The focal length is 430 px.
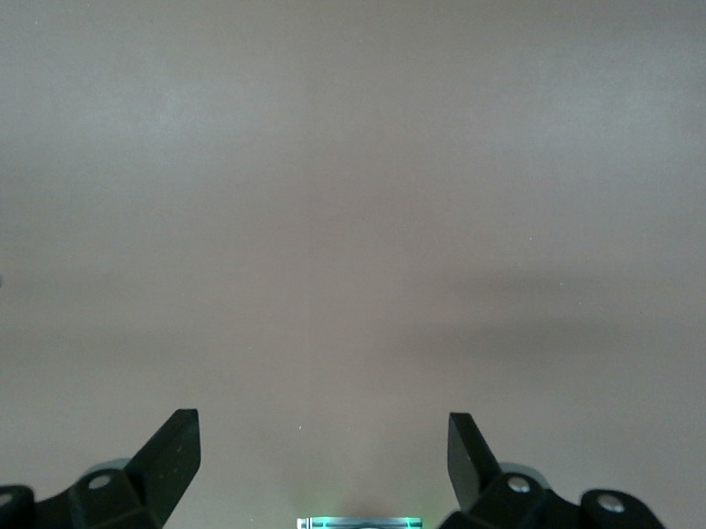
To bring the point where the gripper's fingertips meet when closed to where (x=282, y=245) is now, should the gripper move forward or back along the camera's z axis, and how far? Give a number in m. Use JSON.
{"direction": "forward", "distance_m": 0.410}

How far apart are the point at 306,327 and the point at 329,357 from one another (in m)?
0.055

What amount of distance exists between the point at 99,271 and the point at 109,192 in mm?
110

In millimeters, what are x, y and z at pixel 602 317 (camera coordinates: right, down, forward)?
(352, 74, 604)

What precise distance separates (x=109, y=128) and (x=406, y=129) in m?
0.379

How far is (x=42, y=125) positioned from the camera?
53.8 centimetres

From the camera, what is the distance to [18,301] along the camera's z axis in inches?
22.96

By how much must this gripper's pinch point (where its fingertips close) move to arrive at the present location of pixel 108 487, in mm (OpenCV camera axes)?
(-51, -5, -59)

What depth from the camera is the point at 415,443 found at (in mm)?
641

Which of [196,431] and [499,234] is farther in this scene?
[499,234]

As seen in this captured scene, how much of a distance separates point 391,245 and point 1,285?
0.535 m

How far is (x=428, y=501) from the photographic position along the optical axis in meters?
0.663

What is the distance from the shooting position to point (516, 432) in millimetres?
639

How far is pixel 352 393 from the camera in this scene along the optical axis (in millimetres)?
622

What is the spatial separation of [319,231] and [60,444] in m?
0.504

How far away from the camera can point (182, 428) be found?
0.444 ft

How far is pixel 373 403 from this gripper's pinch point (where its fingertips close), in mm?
485

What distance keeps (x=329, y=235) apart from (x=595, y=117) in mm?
378

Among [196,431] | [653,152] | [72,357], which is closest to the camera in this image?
[196,431]

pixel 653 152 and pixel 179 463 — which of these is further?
pixel 653 152

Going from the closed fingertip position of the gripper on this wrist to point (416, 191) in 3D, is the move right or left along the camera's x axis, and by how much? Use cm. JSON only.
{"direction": "right", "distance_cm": 9.1}

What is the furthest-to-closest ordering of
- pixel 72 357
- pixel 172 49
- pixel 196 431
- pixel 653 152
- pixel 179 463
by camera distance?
pixel 72 357, pixel 653 152, pixel 172 49, pixel 196 431, pixel 179 463

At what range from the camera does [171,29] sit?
0.517 metres

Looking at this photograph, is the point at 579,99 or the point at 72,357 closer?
the point at 579,99

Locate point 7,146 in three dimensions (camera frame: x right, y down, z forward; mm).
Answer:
(-447, -154, 542)

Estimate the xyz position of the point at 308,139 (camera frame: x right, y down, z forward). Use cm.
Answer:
(-6.1, -16.3, 54.6)

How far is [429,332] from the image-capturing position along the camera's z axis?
60.4 centimetres
